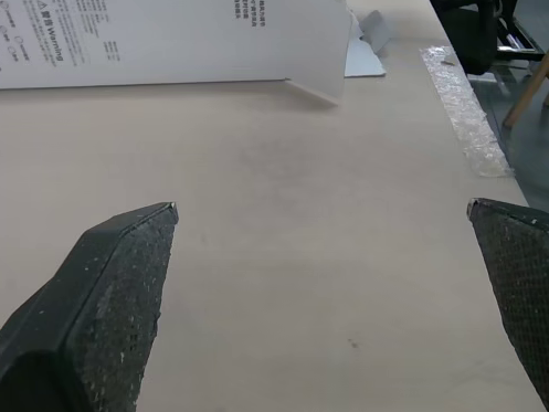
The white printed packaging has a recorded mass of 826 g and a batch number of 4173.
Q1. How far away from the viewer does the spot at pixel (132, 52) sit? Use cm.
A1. 31.8 centimeters

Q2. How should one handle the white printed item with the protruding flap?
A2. It should be gripped gently by its main body rather than by the flap, so that it does not bend or tear.

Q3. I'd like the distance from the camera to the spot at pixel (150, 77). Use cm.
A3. 33.2 centimeters

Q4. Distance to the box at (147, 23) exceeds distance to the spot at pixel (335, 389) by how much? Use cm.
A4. 13.9 centimeters

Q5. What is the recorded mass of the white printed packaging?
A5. 826 g

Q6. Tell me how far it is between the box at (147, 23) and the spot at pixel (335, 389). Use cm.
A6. 26.8 centimeters

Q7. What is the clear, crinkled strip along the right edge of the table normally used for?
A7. It resembles clear plastic packaging, which is normally used to wrap and protect items.

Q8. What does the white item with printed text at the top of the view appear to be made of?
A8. Cardboard or paperboard

